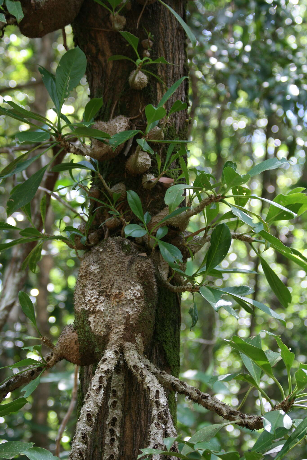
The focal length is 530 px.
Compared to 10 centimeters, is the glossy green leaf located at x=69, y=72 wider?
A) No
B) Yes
A
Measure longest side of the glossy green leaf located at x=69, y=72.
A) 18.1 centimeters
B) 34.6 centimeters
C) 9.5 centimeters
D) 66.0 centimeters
C
